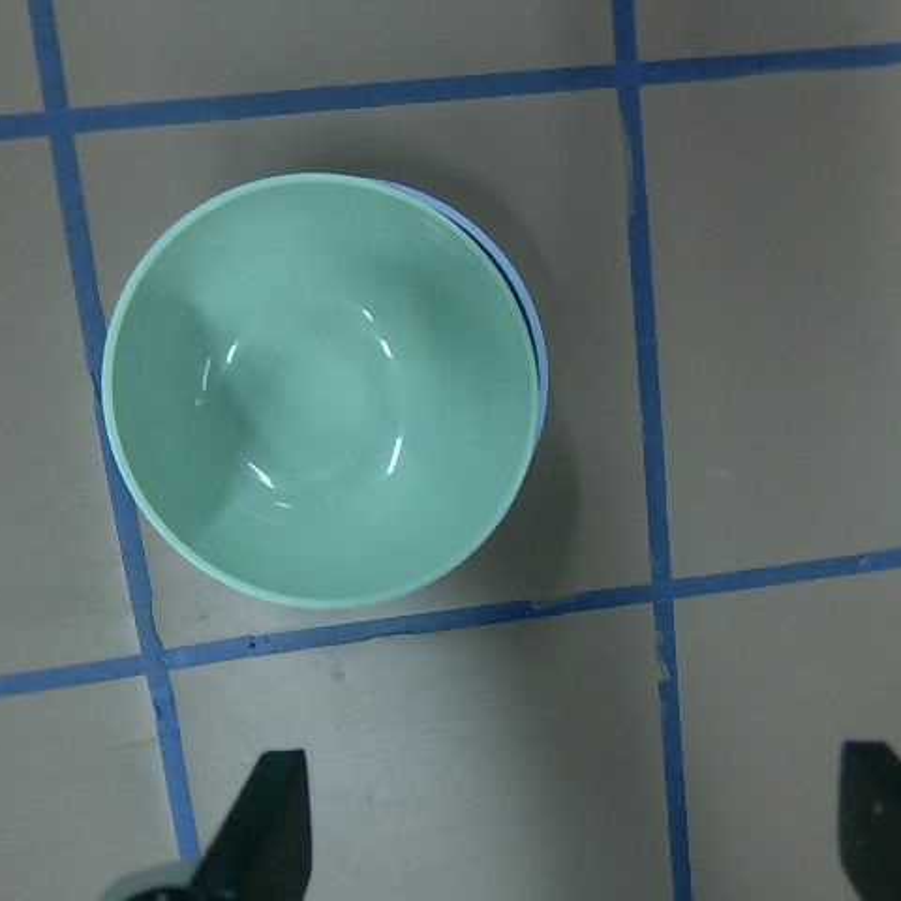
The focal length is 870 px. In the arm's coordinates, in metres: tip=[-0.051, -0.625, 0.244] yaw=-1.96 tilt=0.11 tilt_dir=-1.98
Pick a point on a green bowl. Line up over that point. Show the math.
Green bowl: pixel (321, 370)
Going straight down, the gripper lands at: (474, 517)
Offset right in the picture ≈ -0.065 m
Offset up in the picture ≈ 0.069 m
Picture right, in the arm's axes = (cos(yaw), sin(yaw)) = (cos(-1.96), sin(-1.96)) = (-0.379, -0.925)
Picture up, in the arm's axes = (-sin(yaw), cos(yaw)) = (0.925, -0.379)
Move = offset right × picture right + offset up × picture up = -0.065 × (-0.379, -0.925) + 0.069 × (0.925, -0.379) = (0.088, 0.034) m
Goal = tip + move = (-0.051, -0.625) + (0.088, 0.034) = (0.037, -0.591) m
Length of the move = √(0.088² + 0.034²) = 0.094 m
Lined up already (within 0.02 m)? 0.094 ≥ 0.02, so no
